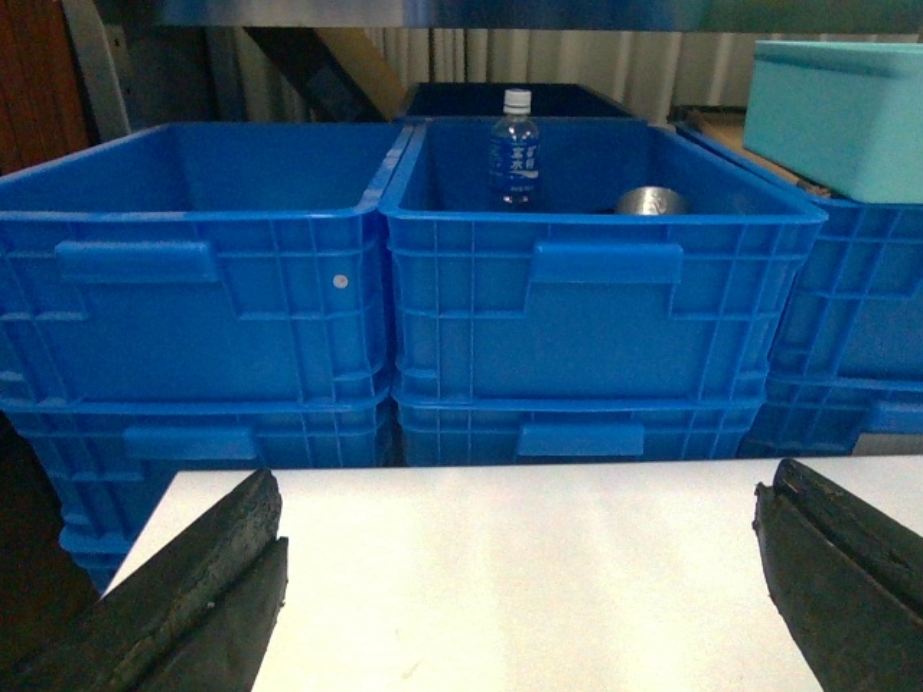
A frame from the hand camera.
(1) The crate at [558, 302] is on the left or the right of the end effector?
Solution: Right.
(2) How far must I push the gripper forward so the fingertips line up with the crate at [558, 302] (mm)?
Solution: 320 millimeters.
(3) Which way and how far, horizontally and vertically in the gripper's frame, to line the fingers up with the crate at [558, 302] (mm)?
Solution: 56 millimeters to the right and 113 millimeters down.
